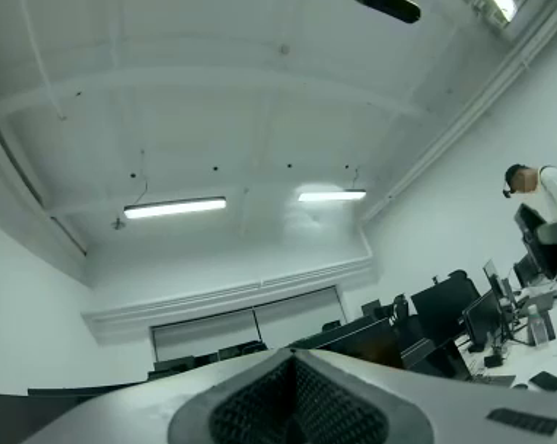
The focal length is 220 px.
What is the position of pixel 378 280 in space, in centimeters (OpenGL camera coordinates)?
(225.7, -130.1, -454.5)

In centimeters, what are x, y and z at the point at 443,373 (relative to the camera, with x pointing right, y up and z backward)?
(69.7, -63.1, -65.2)

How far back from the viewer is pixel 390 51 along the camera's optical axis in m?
2.080

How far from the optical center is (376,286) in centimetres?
459.4

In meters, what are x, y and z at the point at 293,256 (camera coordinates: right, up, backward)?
(0.293, -0.676, -4.179)

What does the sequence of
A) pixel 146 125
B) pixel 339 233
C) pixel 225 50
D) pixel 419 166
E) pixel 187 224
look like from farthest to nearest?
pixel 339 233
pixel 187 224
pixel 419 166
pixel 146 125
pixel 225 50

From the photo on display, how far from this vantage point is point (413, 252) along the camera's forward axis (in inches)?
144.87

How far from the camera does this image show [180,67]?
5.520 ft

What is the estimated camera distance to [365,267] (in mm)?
4530

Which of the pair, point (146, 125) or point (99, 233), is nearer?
point (146, 125)

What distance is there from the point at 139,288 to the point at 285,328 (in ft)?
8.883

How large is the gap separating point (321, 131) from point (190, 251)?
2904 mm

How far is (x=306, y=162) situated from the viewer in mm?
3404

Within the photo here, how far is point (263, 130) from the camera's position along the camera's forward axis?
268.9 cm

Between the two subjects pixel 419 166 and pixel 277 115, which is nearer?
pixel 277 115

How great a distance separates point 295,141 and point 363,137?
115.0 centimetres

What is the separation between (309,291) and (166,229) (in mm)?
3037

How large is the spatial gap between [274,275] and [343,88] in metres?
2.949

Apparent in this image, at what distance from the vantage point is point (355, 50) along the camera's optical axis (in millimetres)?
2034

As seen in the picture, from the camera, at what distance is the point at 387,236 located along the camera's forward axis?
425.5cm

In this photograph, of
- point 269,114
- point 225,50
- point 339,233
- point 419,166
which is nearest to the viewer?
point 225,50

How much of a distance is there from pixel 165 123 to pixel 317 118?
1.850 meters

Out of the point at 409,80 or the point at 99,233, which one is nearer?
the point at 409,80
